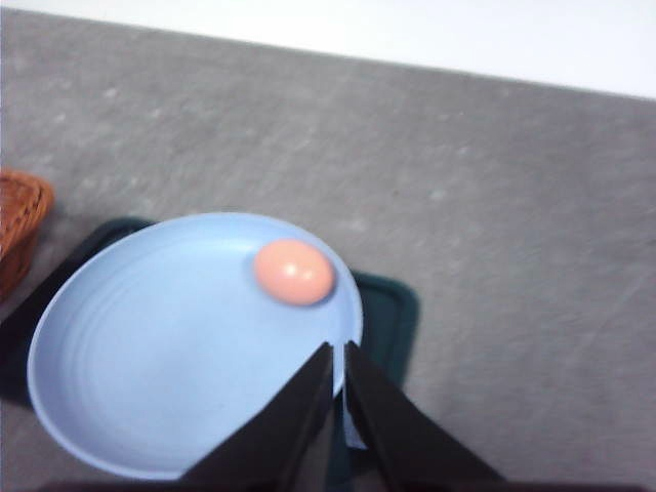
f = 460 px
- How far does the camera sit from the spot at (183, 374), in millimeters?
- About 291 mm.
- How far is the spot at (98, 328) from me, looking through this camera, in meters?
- Estimated at 0.310 m.
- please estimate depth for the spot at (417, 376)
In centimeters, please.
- About 30.3 cm.
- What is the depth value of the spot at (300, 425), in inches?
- It's about 3.1 in away.
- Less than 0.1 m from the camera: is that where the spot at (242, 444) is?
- Yep.
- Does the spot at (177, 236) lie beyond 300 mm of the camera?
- Yep.
